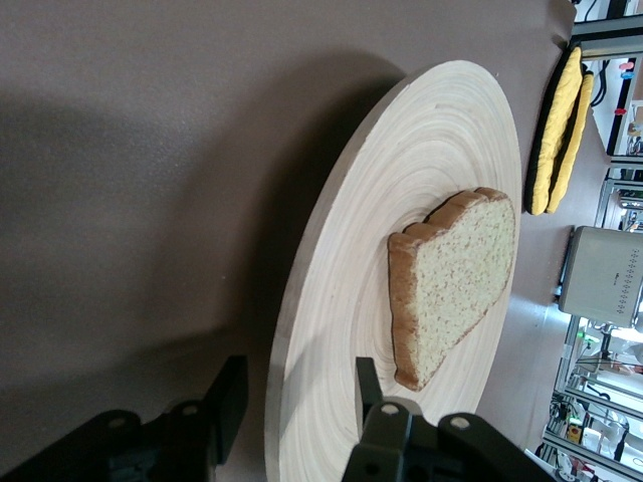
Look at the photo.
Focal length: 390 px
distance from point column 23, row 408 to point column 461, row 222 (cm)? Around 24 centimeters
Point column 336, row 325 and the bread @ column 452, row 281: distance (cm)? Around 12 centimeters
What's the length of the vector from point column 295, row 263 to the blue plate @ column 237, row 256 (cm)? No blue plate in view
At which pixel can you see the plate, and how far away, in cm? column 342, row 302, 20 centimeters
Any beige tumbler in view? No
